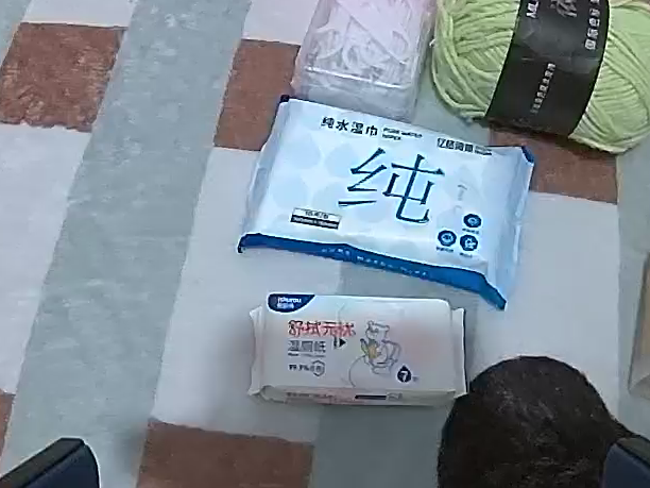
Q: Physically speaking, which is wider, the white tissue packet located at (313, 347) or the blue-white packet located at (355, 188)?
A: The blue-white packet.
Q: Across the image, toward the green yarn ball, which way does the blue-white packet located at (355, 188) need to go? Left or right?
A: Right.
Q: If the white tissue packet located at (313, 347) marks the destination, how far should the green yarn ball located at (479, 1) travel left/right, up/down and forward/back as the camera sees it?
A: Left: 73 millimeters, down: 151 millimeters, back: 21 millimeters.
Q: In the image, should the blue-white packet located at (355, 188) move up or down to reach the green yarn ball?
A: Up.
